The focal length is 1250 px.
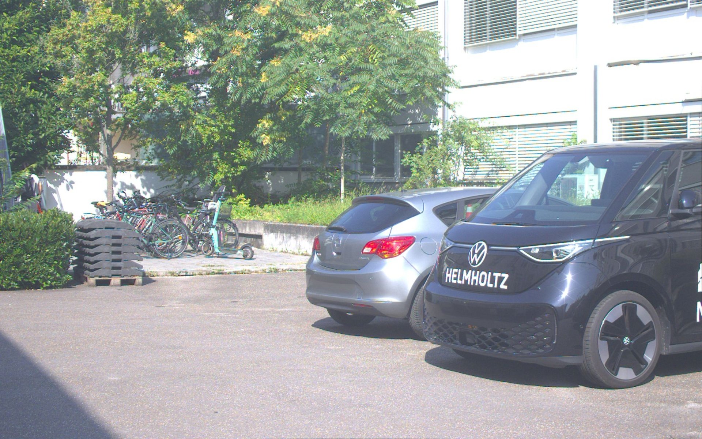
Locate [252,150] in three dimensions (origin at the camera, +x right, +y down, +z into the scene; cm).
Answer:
(-217, -144, 2819)

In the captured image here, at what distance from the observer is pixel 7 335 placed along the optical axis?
1244 centimetres

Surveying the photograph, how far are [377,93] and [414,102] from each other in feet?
18.3

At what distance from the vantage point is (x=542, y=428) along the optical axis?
8084 mm

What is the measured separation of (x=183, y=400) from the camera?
8794 mm

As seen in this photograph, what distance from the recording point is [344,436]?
7629 mm

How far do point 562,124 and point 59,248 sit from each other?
40.1 ft

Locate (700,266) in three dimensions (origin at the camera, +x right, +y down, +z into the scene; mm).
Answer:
(2681, 391, 9549)

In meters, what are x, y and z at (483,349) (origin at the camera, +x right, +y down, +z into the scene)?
(1.06, 1.05, 9.87)

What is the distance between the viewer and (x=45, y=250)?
17.7m

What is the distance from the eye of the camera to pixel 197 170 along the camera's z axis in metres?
29.7

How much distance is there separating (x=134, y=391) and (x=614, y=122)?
56.0 feet

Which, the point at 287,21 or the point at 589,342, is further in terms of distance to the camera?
the point at 287,21

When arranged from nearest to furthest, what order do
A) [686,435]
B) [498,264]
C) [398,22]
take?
[686,435] → [498,264] → [398,22]

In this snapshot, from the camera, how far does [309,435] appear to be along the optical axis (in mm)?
7569

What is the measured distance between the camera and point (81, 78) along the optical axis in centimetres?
2610

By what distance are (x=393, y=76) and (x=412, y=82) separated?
859mm

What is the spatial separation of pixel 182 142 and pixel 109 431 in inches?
870

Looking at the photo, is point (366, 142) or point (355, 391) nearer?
point (355, 391)

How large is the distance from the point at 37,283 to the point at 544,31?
13183 mm

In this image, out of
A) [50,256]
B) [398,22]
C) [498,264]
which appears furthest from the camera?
[398,22]

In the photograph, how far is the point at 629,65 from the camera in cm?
2426

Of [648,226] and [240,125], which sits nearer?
[648,226]
